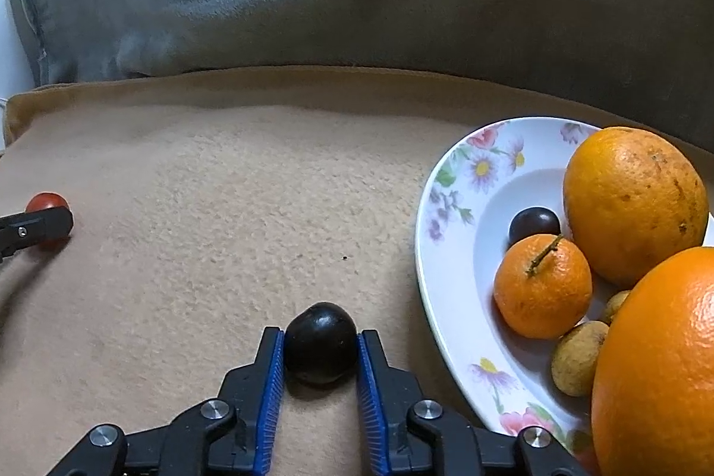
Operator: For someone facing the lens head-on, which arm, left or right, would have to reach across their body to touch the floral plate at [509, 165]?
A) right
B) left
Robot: A) right
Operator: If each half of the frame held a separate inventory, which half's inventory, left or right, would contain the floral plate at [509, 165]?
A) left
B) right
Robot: B) right
